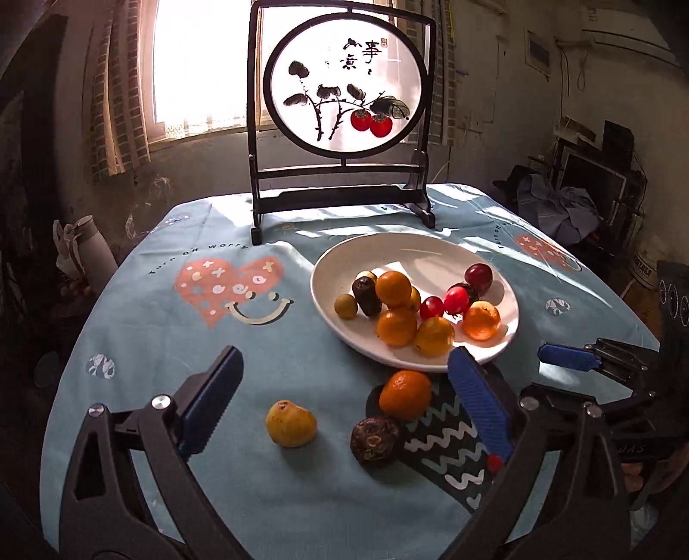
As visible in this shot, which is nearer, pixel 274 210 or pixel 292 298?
pixel 292 298

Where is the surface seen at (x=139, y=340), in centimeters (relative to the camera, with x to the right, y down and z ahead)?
(-23.8, 7.8, 23.1)

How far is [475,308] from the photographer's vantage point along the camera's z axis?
0.854 ft

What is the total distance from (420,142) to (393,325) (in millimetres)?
422

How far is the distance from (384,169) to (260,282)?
1.111ft

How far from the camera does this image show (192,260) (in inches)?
14.45

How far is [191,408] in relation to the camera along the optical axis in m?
0.067

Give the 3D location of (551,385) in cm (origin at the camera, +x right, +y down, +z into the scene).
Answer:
(22.8, 12.4, 20.6)

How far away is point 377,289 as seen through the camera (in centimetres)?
25.8

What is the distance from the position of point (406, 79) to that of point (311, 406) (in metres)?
0.529

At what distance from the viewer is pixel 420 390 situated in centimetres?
18.8

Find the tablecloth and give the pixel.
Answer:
(172, 387)

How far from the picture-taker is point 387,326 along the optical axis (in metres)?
0.248

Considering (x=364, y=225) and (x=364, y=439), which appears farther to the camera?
(x=364, y=225)

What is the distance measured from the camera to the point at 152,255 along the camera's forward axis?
1.228 ft

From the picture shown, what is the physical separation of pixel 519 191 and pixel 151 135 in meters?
1.679

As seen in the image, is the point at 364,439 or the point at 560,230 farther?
the point at 560,230

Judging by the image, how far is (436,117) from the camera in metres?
0.905
